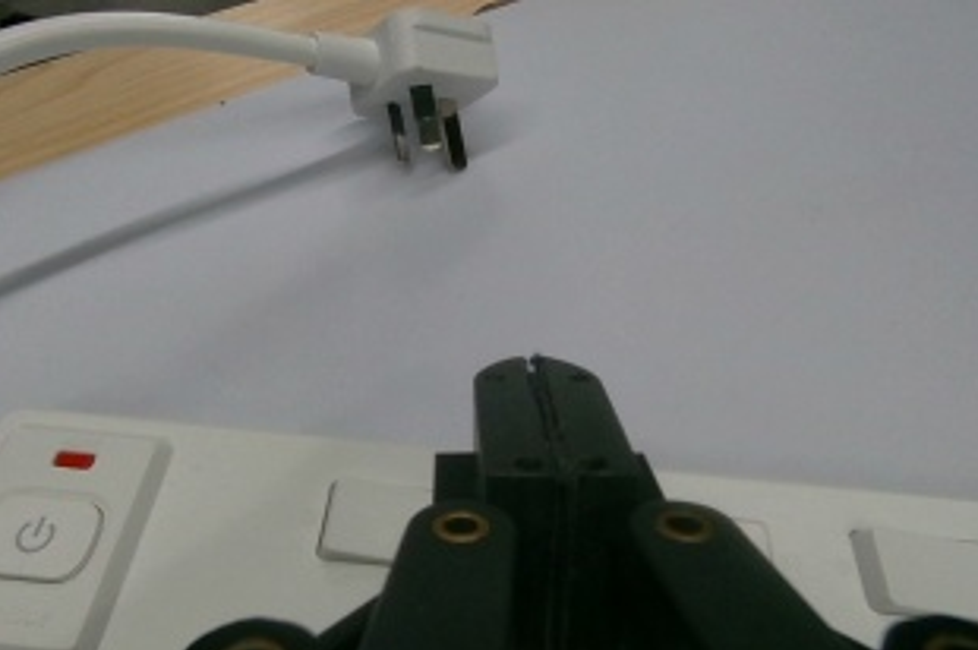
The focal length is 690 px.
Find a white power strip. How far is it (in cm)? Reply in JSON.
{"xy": [134, 531], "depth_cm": 10.9}
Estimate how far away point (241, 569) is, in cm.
10.7
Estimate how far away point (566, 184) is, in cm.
20.5
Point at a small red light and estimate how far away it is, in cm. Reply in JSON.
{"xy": [74, 459], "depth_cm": 11.5}
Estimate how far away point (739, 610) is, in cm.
6.0
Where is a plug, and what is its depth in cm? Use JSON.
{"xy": [433, 67], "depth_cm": 18.0}
